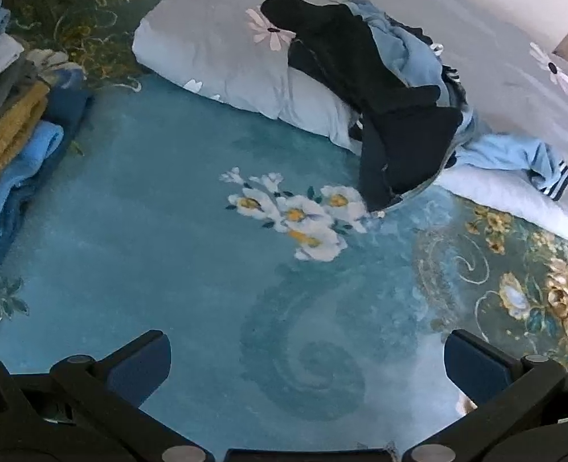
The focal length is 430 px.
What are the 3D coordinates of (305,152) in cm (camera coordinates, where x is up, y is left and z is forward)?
(12.0, -3.1, 63.8)

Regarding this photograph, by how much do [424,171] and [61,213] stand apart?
515 mm

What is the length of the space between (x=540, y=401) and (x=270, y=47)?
0.661 m

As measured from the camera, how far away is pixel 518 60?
108.1 centimetres

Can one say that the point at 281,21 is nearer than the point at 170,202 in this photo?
No

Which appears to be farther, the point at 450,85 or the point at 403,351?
the point at 450,85

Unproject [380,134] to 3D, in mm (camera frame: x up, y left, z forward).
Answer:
(142, -141, 605)

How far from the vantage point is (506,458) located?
0.054 metres

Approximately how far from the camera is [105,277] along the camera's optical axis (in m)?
0.441

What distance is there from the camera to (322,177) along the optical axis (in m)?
0.623

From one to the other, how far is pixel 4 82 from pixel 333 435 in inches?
21.40

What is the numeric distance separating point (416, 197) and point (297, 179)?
20.4cm

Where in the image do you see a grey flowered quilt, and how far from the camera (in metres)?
[213,53], 0.599 metres

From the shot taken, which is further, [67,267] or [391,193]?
[391,193]

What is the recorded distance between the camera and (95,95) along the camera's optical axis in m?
0.567

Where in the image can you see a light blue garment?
[521, 155]

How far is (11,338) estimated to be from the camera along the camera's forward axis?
36.5 centimetres

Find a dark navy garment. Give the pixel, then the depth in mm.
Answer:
(378,98), 602 mm

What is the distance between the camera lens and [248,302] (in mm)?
484

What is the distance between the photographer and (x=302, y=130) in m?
0.660
